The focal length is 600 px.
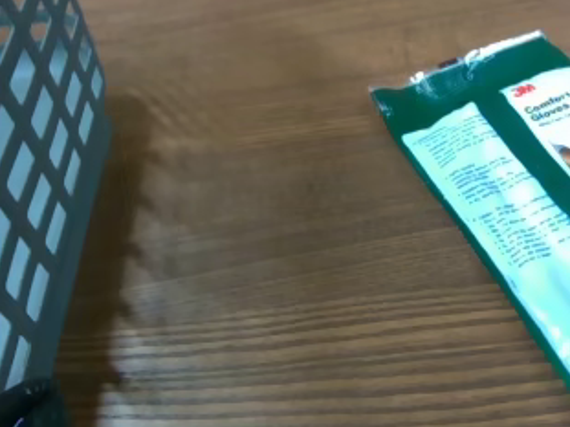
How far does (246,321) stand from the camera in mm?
324

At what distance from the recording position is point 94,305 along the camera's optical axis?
348 millimetres

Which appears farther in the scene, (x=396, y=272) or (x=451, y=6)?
(x=451, y=6)

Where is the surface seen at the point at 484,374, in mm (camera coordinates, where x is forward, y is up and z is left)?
(284, -79, -98)

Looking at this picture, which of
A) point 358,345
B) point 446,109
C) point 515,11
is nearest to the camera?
point 358,345

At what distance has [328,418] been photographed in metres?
0.287

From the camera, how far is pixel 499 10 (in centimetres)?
43.5

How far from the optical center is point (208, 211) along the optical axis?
1.218 feet

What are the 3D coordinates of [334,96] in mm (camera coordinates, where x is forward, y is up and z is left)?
(410, 81, -35)

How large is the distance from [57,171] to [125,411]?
4.90 inches

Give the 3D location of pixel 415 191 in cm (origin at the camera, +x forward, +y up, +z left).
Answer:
(35.2, 1.3, -7.9)

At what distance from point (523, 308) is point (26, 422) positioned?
0.827ft

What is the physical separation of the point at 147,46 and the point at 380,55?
0.600ft

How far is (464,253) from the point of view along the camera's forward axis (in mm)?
323

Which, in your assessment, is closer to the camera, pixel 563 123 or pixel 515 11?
pixel 563 123

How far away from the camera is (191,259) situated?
35.3cm

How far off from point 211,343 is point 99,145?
0.146 meters

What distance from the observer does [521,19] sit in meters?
0.425

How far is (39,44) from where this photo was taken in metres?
0.295

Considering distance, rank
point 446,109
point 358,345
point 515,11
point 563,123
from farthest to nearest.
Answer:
1. point 515,11
2. point 446,109
3. point 563,123
4. point 358,345

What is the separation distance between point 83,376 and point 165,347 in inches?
1.73

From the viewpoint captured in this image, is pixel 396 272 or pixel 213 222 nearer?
pixel 396 272

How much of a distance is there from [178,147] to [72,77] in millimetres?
89
